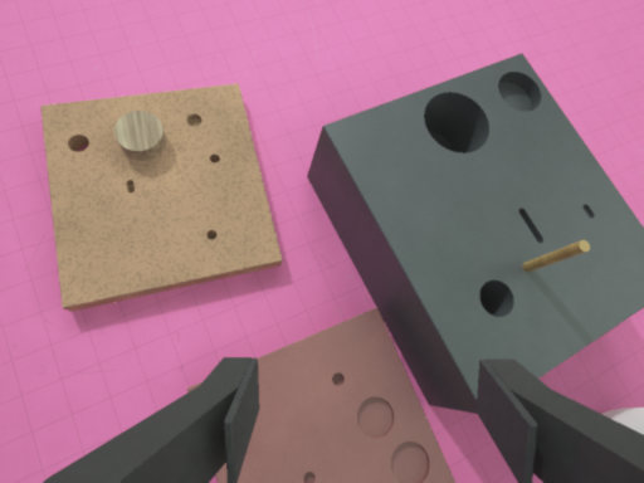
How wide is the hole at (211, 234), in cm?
0.6
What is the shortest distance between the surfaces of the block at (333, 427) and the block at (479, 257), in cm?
0.7
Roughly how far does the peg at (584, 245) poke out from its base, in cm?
4.1
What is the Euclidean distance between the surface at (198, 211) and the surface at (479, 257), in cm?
16.7
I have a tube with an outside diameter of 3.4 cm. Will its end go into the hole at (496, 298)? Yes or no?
No.
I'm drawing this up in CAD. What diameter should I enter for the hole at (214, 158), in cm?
0.7
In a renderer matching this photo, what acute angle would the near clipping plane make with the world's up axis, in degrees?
70
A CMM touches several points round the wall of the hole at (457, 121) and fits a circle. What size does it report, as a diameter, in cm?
4.2
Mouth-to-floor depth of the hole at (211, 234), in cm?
0.7
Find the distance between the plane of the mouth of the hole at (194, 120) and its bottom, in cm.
0.5
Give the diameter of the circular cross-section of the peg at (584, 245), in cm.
0.6
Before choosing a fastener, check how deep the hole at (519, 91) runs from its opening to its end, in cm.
1.0
